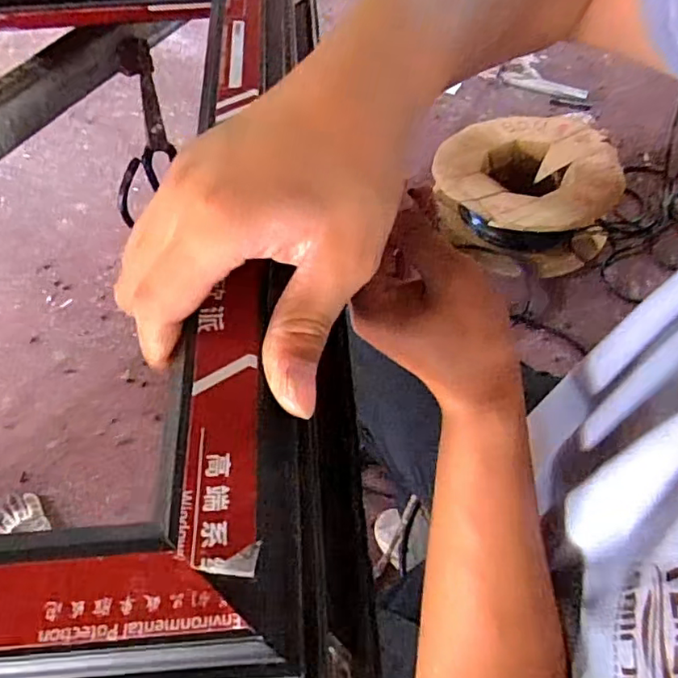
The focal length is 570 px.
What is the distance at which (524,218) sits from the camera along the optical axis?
1.388m

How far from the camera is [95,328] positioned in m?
1.454

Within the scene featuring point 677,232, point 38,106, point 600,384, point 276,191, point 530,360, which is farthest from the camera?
point 677,232

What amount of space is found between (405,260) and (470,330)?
0.055 m

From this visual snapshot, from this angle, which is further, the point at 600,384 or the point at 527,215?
the point at 527,215

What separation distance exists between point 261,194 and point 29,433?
4.302ft

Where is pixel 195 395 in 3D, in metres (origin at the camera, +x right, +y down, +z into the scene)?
(-0.051, 0.020, 0.203)

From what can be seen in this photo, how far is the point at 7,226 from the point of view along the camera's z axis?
1.706 metres

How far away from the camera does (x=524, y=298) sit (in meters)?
1.450

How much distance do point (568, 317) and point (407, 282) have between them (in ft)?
3.993

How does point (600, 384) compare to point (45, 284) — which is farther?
point (45, 284)

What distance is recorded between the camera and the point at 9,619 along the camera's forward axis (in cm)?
16.4

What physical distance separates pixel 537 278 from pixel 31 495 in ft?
4.245

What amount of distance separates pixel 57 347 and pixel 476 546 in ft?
4.459

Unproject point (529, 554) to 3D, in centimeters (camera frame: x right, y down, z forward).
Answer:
(10.4, 11.7, 30.7)

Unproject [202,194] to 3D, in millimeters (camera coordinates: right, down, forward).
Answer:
(-47, -49, 194)

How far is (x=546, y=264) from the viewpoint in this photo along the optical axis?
4.935ft

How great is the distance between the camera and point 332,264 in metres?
0.204

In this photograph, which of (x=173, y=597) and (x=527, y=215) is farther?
(x=527, y=215)

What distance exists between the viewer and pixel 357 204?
0.667ft

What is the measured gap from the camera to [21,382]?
4.419ft

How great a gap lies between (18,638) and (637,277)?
62.94 inches

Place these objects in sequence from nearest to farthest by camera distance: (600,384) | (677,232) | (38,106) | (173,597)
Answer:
(173,597) < (600,384) < (38,106) < (677,232)
